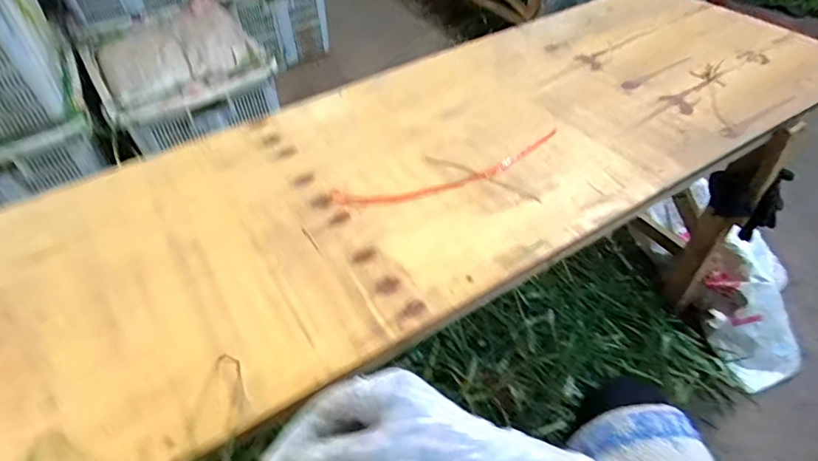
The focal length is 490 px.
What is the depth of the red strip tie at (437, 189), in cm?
61.5
